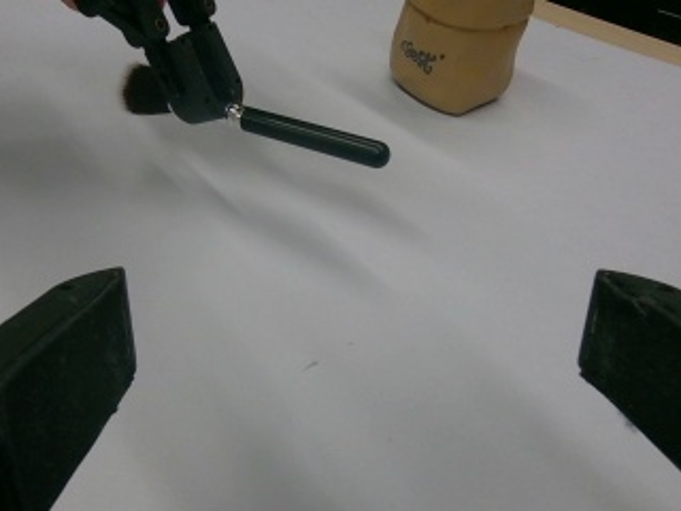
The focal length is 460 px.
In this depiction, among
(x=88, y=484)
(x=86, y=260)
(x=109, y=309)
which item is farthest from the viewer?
(x=86, y=260)

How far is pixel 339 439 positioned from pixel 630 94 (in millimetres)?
325

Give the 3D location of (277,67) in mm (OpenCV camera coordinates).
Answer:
(-49, -146, 355)

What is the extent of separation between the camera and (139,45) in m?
0.200

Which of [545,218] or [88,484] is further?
[545,218]

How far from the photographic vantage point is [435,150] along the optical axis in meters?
0.290

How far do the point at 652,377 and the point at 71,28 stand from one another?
477 mm

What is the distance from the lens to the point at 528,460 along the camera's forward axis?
0.169m

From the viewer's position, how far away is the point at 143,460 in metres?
0.161

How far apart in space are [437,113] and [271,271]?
17.3 cm

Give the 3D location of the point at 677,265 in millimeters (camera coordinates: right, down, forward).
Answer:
(165, 5, 234)

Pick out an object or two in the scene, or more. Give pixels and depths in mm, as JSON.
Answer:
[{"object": "tan cup", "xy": [456, 50], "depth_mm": 284}, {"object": "brush", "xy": [313, 135], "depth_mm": 210}]

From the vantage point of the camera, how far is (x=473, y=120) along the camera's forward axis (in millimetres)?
313

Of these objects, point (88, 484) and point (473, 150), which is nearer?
point (88, 484)

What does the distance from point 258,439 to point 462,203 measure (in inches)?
6.43

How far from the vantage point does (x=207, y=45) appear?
8.33 inches

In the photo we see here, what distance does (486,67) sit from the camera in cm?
29.2

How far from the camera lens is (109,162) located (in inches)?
10.68
